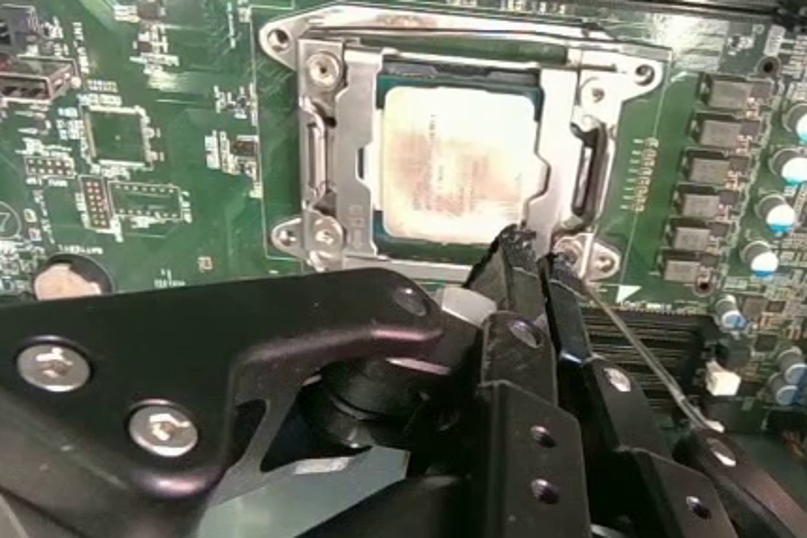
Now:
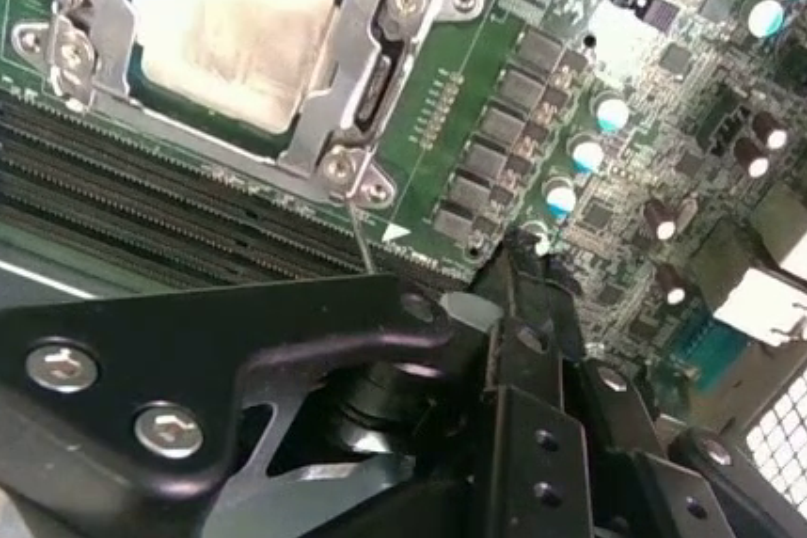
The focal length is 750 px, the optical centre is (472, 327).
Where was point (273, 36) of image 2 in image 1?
[488, 165]
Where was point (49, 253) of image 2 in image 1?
hidden
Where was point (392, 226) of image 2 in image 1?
[622, 287]
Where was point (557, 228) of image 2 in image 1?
[778, 241]
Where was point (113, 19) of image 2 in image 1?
[353, 198]
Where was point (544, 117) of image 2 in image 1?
[742, 148]
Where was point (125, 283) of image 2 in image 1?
hidden
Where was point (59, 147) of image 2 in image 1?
hidden
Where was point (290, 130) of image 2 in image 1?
hidden
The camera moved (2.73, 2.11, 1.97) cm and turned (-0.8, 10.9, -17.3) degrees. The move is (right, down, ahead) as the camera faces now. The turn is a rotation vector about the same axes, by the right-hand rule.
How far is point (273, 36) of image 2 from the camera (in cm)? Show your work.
In image 1: (488, 165)
Lens distortion: small
With the camera's turn undone = (488, 165) rotated by (0.8, -10.9, 17.3) degrees = (396, 143)
Shift in x = 396 − 273 = 123 px
Pixels from centre = 396 − 472 = -76 px
Depth = (focal length × move right − pixels from centre × move ahead) ÷ shift = (750 × 2.73 − (-76) × 1.97) ÷ 123 = (2047.5 − (-149.72)) ÷ 123 = 2197.22 ÷ 123 = 17.9 cm
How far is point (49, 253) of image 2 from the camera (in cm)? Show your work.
In image 1: hidden, so can't triangulate
Depth by eye ≈ 21.7 cm
